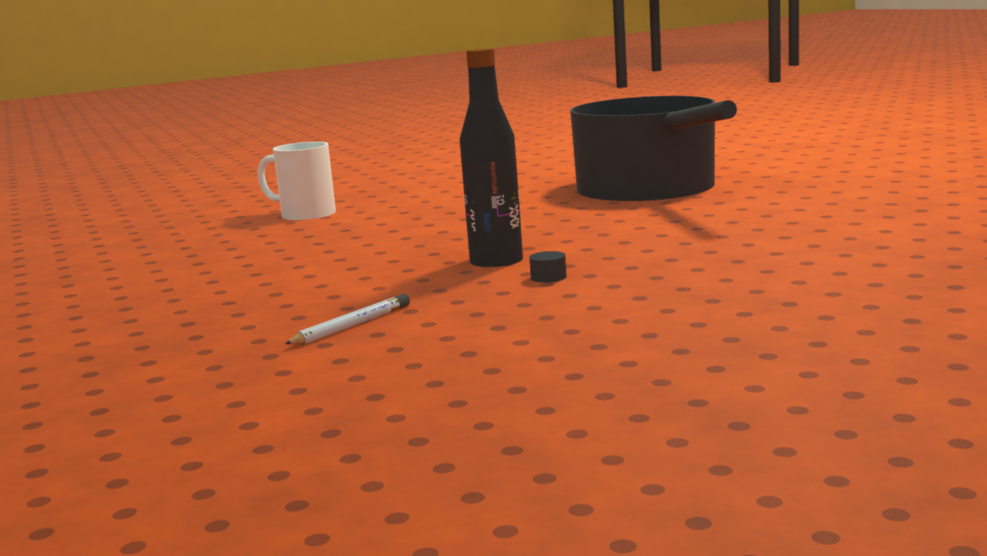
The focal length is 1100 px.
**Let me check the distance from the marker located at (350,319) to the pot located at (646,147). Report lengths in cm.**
58

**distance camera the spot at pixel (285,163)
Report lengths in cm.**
151

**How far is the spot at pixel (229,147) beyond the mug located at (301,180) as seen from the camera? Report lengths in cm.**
77

